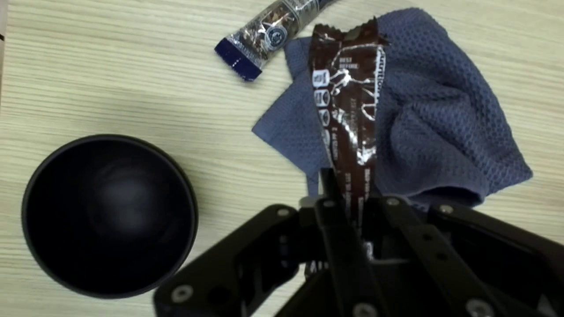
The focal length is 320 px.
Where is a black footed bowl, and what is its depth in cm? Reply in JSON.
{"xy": [110, 215], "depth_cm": 27.7}
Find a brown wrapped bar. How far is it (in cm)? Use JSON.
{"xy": [348, 114], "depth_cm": 13.0}
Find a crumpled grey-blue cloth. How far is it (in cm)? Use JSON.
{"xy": [444, 106], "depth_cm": 25.2}
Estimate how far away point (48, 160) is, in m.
0.225
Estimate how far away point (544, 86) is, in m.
0.309
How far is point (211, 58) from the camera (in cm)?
28.7
